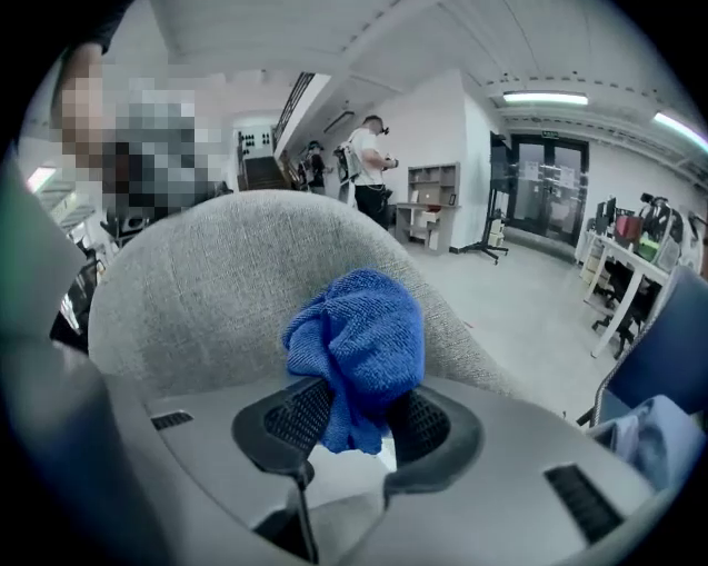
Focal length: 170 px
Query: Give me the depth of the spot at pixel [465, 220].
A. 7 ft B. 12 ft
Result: A
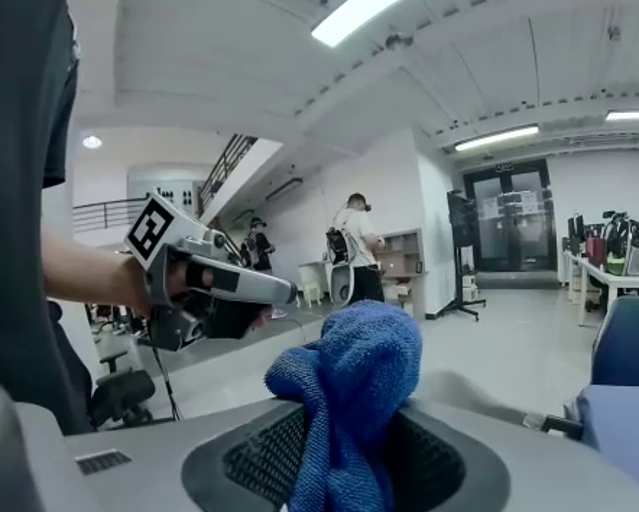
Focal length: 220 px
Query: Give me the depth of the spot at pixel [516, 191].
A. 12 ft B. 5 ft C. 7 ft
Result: A
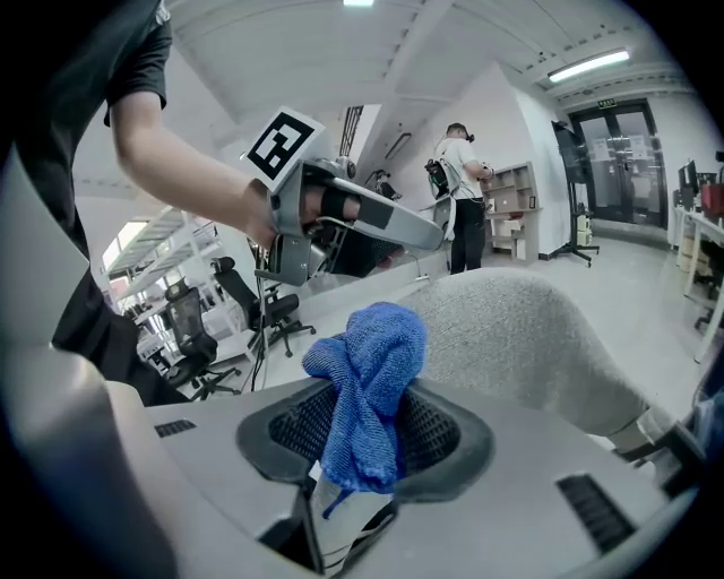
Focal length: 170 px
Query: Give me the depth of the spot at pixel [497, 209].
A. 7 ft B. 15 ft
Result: A
